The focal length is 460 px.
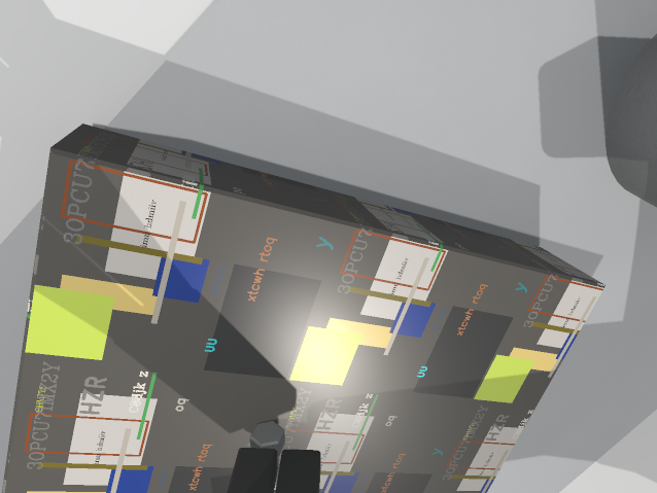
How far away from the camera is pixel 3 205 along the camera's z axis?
113 mm

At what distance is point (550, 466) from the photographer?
0.216m

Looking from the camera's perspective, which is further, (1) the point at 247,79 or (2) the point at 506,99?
(2) the point at 506,99

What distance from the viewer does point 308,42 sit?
116 mm

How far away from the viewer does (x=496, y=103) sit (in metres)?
0.136

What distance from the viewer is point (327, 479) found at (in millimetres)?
136

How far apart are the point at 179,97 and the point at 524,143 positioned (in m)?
0.102

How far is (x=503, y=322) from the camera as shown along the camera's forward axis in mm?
130

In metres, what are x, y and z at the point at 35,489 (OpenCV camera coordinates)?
(-0.070, 0.058, 0.111)

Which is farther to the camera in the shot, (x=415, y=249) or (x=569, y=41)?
(x=569, y=41)

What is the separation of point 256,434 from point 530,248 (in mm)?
103

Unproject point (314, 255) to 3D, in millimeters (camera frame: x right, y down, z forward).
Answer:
(-3, 2, 106)

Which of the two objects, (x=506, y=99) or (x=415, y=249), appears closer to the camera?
(x=415, y=249)

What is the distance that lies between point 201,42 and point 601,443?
0.790 feet

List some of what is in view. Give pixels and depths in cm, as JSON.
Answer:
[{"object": "bolt", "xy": [269, 438], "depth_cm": 11.6}, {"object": "box", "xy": [269, 329], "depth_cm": 11.0}]

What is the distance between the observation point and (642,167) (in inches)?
5.47

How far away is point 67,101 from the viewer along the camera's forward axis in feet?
0.355

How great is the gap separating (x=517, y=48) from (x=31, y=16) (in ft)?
0.400
